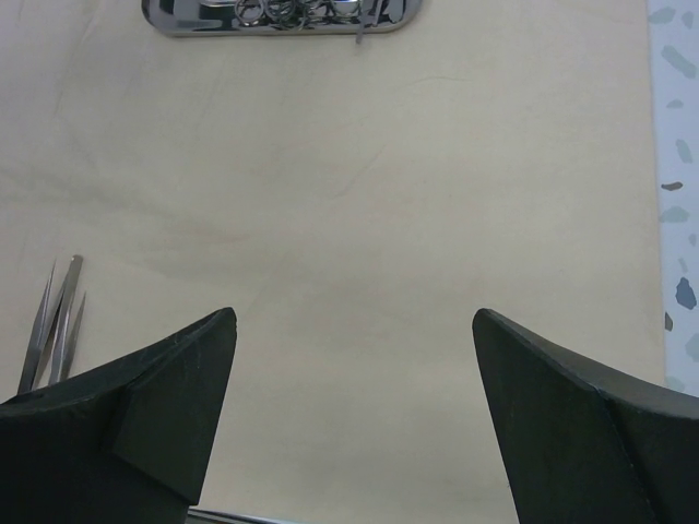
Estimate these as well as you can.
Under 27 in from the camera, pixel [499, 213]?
yes

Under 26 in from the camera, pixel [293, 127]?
yes

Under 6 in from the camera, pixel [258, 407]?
no

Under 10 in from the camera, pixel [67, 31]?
no

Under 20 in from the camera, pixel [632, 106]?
yes

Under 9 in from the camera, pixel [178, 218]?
no

